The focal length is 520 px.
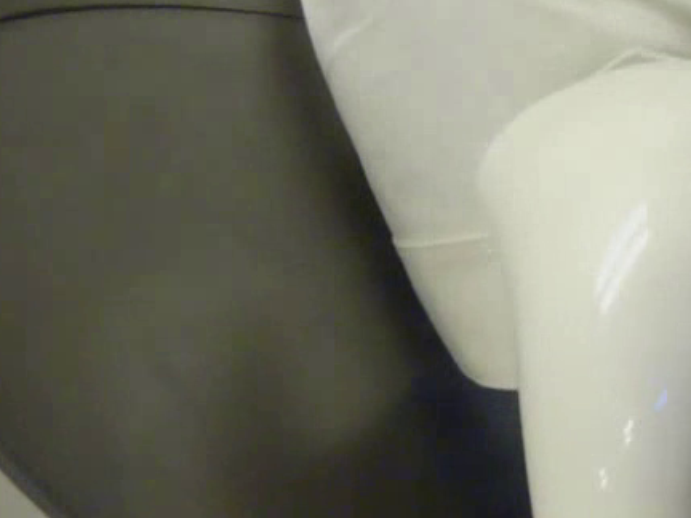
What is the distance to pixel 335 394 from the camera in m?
0.153

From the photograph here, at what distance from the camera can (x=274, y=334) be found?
14.7 cm

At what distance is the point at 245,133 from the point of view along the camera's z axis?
6.23 inches

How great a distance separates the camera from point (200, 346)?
0.432 feet

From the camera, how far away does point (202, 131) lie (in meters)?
0.149

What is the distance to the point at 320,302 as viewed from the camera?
160mm

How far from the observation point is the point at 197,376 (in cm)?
12.8
